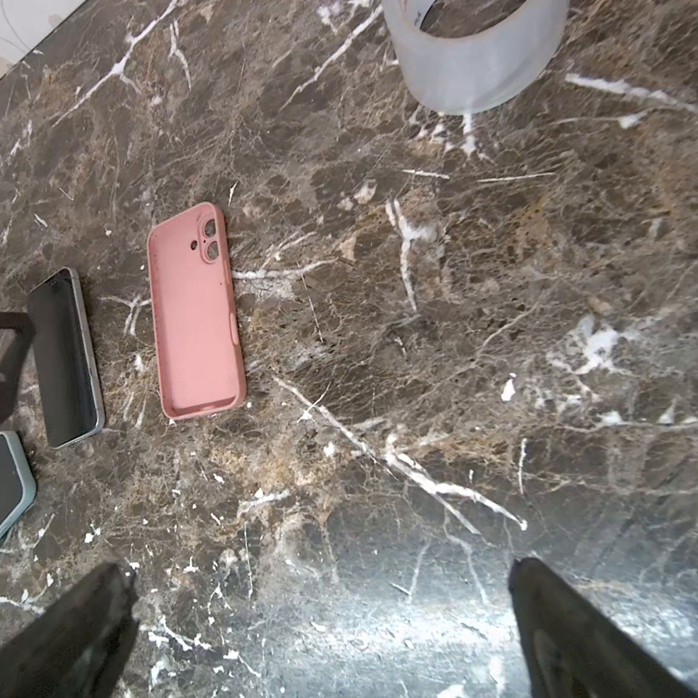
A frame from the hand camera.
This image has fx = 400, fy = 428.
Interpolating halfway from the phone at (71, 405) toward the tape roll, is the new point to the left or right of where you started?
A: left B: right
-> B
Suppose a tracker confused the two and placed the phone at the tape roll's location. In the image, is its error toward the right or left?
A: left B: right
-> B
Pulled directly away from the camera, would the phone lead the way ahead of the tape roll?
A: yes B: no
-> A
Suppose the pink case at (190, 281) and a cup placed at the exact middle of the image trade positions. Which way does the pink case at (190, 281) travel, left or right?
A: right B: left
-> A
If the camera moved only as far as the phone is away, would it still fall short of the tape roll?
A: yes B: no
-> B
